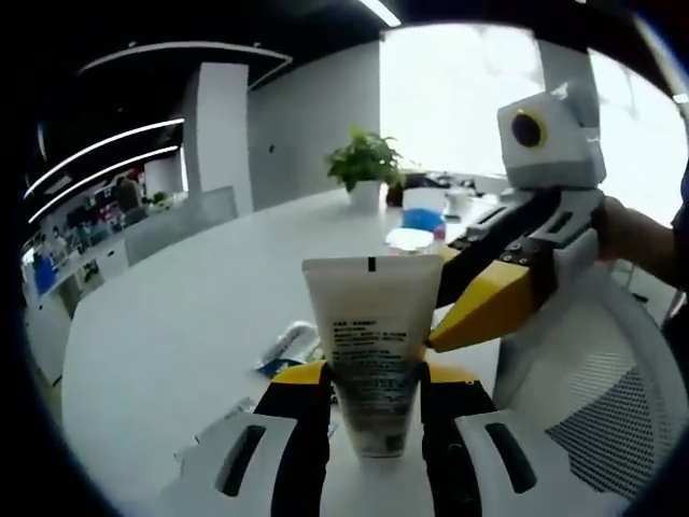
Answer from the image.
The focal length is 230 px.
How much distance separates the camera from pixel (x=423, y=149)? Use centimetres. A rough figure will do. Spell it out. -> One hundred ninety-nine centimetres.
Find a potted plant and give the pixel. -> (x=364, y=168)
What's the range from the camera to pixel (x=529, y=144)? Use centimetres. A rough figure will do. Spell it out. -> Ten centimetres.
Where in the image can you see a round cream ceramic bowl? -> Not in view.
